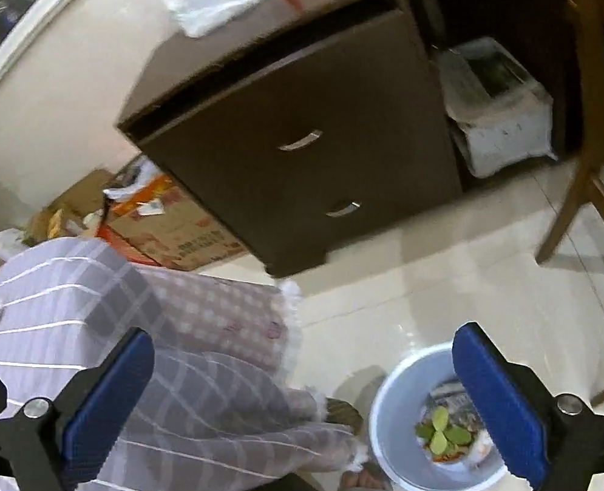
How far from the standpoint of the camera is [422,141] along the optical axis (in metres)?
0.730

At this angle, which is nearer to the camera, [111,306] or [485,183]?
[111,306]

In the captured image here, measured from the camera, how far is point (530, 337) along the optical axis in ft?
2.275

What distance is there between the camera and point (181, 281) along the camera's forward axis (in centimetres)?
41.1

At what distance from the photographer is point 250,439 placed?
1.002 feet

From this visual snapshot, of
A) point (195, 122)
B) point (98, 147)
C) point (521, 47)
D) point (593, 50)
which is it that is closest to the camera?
point (593, 50)

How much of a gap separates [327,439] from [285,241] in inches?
25.83

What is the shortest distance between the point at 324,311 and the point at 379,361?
0.209m

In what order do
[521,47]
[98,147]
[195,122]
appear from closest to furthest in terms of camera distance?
[195,122] < [521,47] < [98,147]

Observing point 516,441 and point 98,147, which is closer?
point 516,441

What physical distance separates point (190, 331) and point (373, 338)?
568 mm

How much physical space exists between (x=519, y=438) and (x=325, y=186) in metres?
0.782

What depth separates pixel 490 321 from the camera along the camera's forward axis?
2.485ft

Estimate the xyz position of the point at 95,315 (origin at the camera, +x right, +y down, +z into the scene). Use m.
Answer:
(-0.169, 0.059, 0.271)

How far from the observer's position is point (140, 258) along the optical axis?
4.001 ft

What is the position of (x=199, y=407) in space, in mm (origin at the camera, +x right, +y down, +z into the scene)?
(-92, 147, 307)

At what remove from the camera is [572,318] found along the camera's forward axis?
0.657m

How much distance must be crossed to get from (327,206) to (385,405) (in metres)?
0.487

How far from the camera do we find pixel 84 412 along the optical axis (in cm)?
6.8

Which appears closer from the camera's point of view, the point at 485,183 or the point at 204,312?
the point at 204,312

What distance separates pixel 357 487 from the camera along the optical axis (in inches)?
26.09

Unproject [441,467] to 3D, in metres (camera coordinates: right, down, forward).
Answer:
(0.275, 0.448, 0.616)

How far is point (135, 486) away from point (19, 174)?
5.007ft
